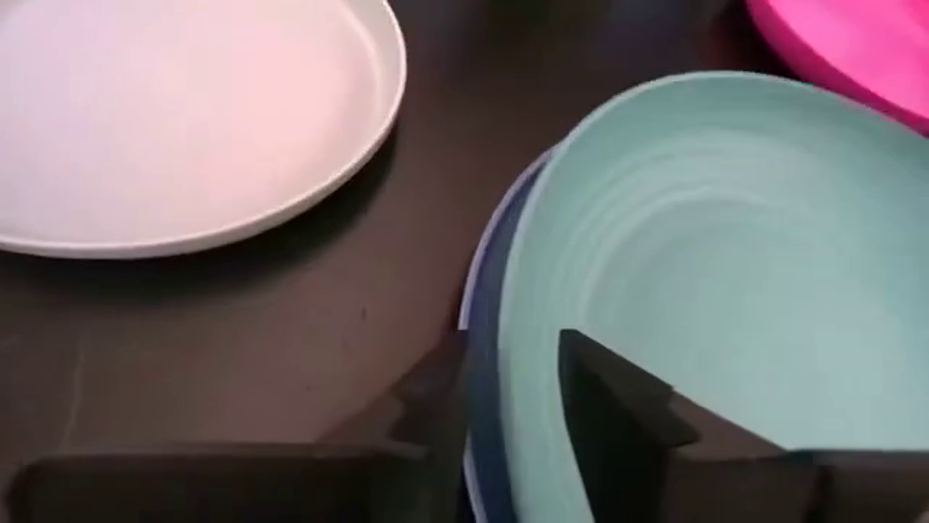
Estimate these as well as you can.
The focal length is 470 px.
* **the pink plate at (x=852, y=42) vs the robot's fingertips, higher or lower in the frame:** higher
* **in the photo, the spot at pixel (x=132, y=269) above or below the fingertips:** above
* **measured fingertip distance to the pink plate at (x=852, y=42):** 16.0 inches
